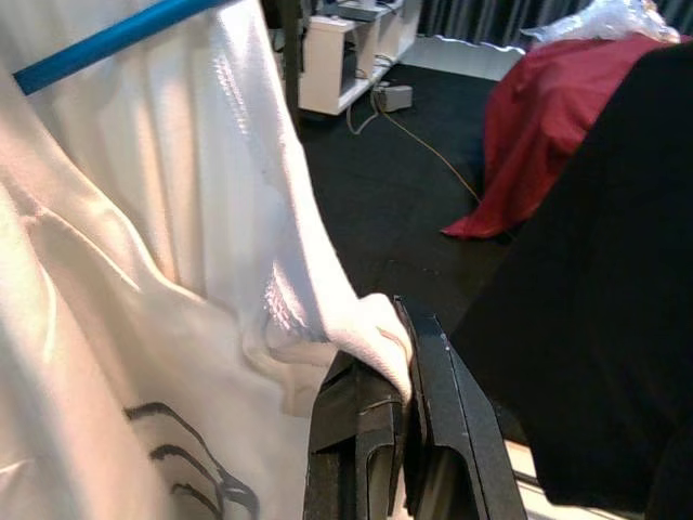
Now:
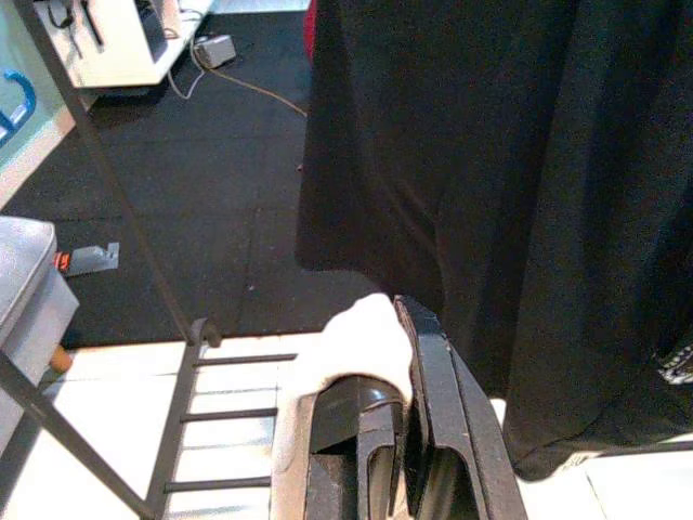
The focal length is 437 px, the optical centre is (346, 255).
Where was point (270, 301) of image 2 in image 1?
hidden
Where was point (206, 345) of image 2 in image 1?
hidden
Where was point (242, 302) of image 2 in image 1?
hidden
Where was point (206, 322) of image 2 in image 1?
hidden
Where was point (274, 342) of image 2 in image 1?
hidden
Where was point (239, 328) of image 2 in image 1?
hidden
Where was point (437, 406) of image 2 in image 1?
on the gripper
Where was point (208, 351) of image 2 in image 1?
hidden
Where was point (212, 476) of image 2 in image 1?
out of view
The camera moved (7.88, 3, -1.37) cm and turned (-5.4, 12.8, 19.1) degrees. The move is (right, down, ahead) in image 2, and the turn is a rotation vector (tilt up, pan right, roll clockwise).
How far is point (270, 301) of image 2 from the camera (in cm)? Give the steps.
In image 1: hidden, so can't triangulate
Depth by eye ≈ 94.9 cm
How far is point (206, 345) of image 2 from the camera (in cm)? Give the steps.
In image 1: hidden, so can't triangulate
Depth by eye ≈ 89.9 cm
